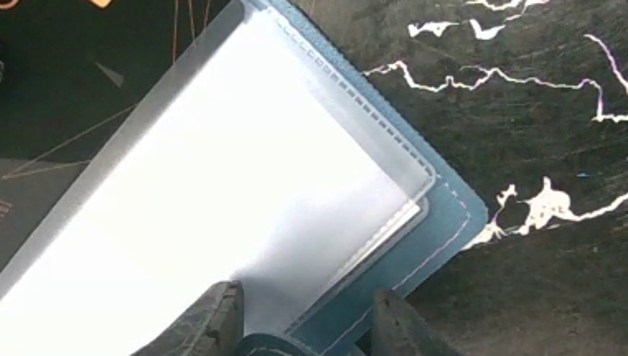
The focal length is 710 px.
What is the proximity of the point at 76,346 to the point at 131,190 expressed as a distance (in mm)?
39

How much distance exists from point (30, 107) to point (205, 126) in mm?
32

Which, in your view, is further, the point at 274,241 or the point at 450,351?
the point at 274,241

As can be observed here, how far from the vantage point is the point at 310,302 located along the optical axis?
0.486 feet

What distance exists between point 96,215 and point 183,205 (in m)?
0.02

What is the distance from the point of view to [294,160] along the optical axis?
0.458 ft

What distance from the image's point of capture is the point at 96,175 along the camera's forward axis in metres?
0.14

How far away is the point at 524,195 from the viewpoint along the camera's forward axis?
0.473 feet

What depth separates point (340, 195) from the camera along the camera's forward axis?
0.14 m

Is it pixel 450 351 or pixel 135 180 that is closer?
pixel 450 351

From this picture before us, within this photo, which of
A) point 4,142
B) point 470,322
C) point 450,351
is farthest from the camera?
point 470,322

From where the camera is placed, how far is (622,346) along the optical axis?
0.15 meters

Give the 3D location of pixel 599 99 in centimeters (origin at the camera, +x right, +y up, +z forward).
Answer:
(5.5, 1.5, 13.8)

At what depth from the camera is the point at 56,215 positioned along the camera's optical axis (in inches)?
5.70

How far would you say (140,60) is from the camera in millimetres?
130

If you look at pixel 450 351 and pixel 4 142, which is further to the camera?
pixel 4 142

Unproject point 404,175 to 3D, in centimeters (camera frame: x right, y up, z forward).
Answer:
(1.8, 0.0, 13.9)

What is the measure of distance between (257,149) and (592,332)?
0.08m

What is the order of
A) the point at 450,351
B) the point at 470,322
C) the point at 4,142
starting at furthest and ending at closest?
the point at 470,322 → the point at 4,142 → the point at 450,351

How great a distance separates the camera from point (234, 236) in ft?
0.48

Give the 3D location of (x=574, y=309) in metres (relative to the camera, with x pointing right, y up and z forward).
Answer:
(0.055, -0.028, 0.150)

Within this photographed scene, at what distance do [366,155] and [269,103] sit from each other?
0.02 meters

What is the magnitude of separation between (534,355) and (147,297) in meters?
0.09
